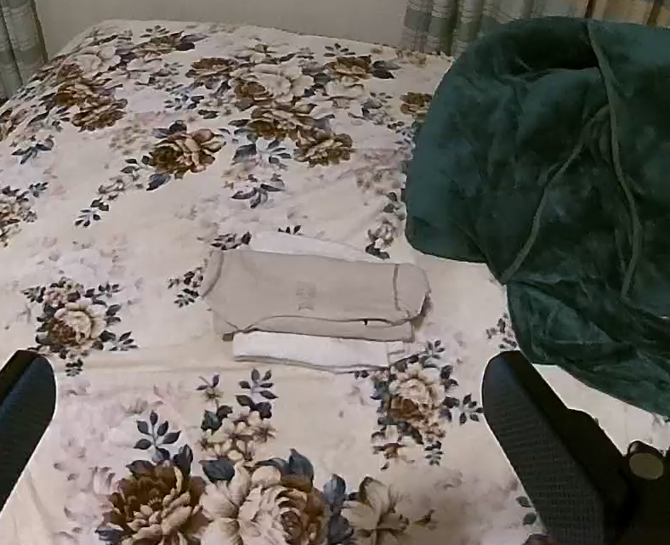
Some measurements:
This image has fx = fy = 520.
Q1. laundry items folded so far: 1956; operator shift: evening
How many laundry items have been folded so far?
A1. So far, 1956 laundry items have been folded.

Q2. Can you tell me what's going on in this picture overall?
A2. A bed with a cream flowered cover has a small stack of beige and white fabric items near its middle. A dark green plush blanket lies bunched up on the right, and curtains hang at the back. Black gripper fingers reach in from the lower left and right.

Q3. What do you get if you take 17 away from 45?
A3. 28

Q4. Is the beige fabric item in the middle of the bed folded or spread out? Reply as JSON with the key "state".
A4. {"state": "folded"}

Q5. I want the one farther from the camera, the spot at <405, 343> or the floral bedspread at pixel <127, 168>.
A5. floral bedspread at pixel <127, 168>

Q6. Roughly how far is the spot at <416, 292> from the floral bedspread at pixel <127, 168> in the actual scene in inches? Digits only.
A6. 24.9

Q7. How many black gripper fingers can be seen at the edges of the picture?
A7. Two

